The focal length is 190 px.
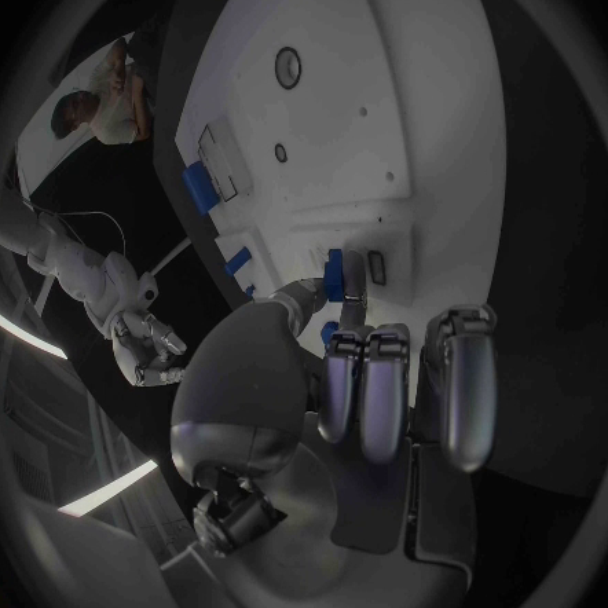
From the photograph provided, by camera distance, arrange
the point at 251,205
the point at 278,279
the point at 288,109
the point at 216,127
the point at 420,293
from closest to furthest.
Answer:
the point at 288,109, the point at 420,293, the point at 216,127, the point at 251,205, the point at 278,279

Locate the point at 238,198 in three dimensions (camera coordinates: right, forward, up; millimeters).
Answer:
(-82, 214, 105)

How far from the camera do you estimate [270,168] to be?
0.150m

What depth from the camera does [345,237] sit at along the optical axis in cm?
13.0

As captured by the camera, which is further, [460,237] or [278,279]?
[278,279]

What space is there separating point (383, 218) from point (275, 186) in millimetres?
101

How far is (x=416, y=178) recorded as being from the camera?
81 millimetres

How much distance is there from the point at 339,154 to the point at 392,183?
34 mm

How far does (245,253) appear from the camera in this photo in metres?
0.240

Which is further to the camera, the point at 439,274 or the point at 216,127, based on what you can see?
the point at 216,127

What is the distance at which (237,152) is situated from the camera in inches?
6.31

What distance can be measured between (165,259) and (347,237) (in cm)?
122.1

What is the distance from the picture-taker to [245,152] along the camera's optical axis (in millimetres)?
157

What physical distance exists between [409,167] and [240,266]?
21.2cm

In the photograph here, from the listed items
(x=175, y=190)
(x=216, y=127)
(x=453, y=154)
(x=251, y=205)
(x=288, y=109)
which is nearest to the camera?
(x=453, y=154)

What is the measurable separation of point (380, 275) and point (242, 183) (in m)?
0.150

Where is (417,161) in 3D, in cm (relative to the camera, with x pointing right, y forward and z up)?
(5.8, 7.5, 5.9)

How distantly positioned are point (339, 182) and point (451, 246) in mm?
75

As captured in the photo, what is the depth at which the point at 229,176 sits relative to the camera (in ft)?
0.541

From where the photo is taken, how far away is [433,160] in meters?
0.069

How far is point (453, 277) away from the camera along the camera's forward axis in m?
0.093

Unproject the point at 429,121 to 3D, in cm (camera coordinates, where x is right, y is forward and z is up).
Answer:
(5.8, 6.0, 7.0)

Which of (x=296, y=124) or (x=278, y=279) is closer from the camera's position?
(x=296, y=124)
